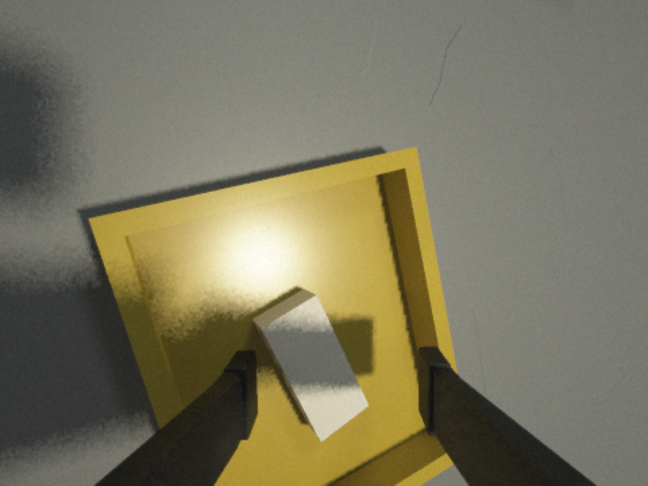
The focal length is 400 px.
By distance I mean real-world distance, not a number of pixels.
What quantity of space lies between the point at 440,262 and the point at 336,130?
8.4cm

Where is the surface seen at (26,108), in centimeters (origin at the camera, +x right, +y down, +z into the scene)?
(-9.3, -4.2, 12.9)

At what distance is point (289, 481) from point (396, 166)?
0.140m

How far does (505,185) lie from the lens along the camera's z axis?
21.2 centimetres

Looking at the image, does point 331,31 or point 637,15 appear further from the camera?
point 637,15

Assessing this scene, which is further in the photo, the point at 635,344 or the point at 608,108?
the point at 635,344

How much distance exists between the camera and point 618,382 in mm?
267

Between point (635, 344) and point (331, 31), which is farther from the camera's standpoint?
point (635, 344)

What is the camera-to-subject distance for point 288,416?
6.63 inches

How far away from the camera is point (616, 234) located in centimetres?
25.4

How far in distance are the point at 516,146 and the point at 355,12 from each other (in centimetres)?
11.1

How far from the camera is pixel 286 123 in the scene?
0.162m

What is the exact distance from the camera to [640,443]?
283 millimetres

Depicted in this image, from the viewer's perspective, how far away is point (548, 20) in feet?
0.709

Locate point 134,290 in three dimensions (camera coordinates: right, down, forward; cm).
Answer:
(-5.8, 1.5, 12.5)

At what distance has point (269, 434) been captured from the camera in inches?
6.52

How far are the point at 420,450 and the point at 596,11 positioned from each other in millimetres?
267
